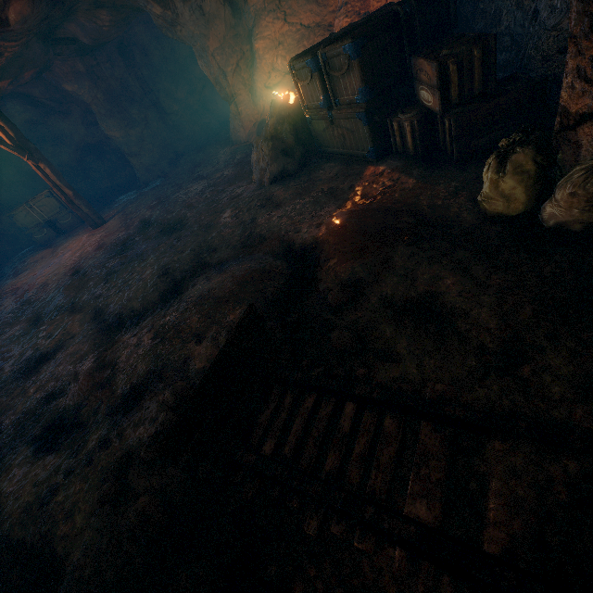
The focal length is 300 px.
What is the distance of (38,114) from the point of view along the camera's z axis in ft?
43.8

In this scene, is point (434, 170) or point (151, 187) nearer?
point (434, 170)

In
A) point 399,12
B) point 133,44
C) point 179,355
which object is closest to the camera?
point 179,355

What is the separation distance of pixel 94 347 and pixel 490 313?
212 inches

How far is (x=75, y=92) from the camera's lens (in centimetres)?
1182

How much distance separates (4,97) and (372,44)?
16.1 meters

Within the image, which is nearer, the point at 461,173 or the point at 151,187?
the point at 461,173

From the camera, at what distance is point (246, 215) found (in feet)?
19.7

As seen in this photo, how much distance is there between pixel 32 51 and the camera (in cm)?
923

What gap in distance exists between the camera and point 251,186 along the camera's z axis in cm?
739

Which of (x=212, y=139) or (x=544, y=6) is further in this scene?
(x=212, y=139)

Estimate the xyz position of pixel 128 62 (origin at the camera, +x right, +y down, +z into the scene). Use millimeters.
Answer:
(-7196, -10011, 12688)

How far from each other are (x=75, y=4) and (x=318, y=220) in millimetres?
10407

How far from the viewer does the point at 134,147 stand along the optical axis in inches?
519

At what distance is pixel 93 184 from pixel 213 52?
10.8 m

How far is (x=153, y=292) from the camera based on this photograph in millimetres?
5168

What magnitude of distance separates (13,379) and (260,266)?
15.9 ft

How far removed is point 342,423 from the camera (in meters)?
2.21

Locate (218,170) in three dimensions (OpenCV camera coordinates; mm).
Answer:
(-2661, -4267, 10078)

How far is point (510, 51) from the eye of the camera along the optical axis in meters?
4.81

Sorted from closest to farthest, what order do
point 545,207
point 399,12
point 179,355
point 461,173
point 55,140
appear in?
1. point 545,207
2. point 179,355
3. point 461,173
4. point 399,12
5. point 55,140

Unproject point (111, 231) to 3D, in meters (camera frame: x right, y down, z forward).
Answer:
(-6.30, -2.23, 10.11)

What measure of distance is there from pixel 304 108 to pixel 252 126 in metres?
5.08
